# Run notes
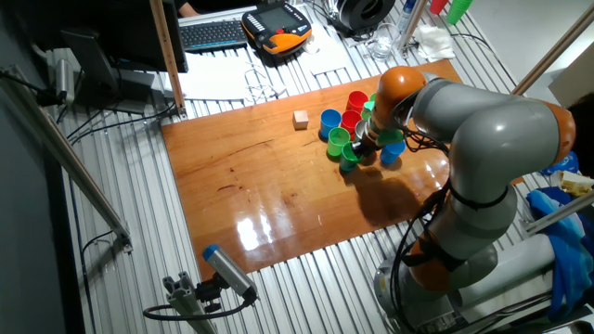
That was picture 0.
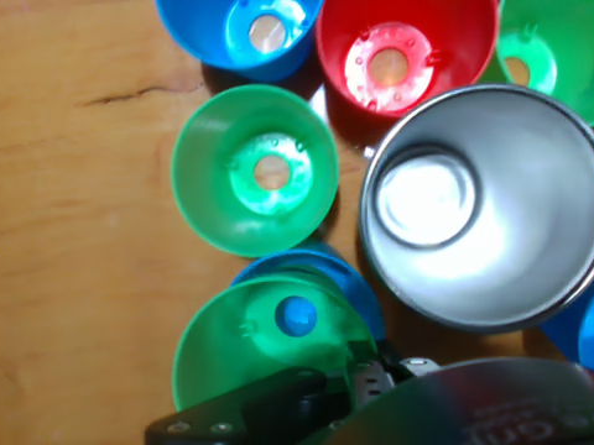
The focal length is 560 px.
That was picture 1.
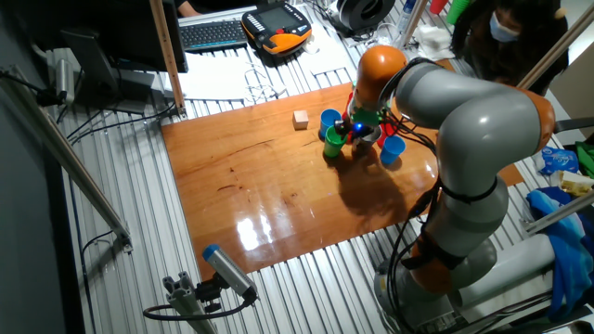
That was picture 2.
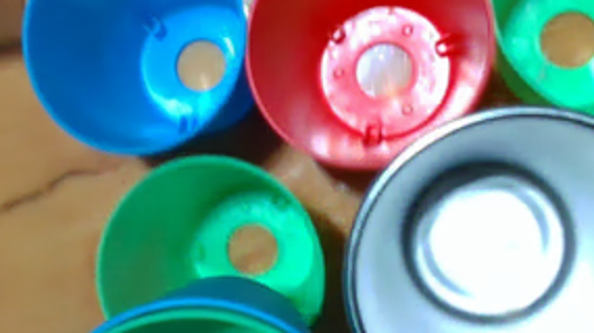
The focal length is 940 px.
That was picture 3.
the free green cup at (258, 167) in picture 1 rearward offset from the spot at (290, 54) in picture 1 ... 8.3 centimetres
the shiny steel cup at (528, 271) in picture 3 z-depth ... 38.2 centimetres
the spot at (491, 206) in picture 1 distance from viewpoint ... 32.3 centimetres
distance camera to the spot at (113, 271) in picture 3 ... 33.2 centimetres
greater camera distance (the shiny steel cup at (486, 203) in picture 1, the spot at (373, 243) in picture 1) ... the shiny steel cup at (486, 203) in picture 1
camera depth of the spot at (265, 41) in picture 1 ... 33.6 centimetres
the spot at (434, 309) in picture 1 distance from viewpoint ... 22.5 centimetres
